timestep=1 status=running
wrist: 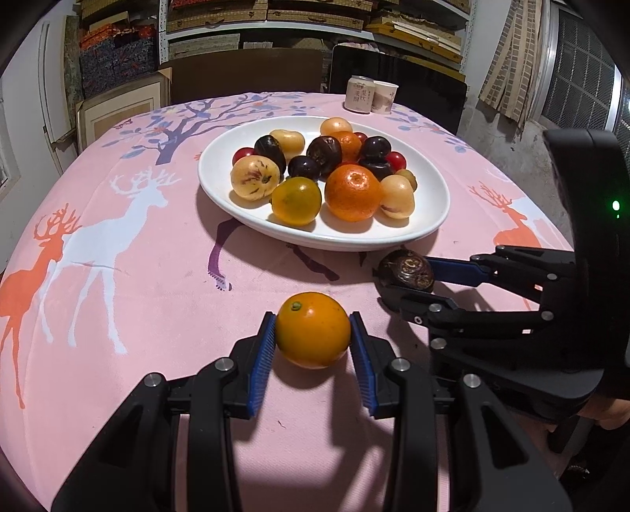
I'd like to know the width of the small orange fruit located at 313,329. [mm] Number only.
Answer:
35
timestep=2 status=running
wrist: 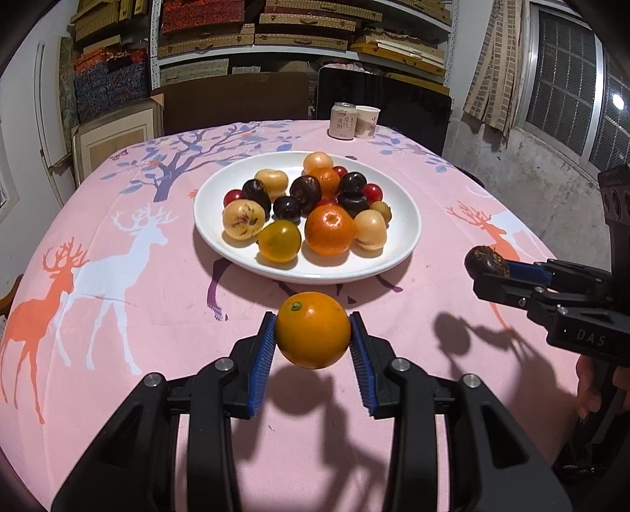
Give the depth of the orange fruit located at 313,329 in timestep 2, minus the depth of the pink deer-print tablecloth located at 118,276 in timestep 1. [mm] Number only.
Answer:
-44
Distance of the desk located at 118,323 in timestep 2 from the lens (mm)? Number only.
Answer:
157
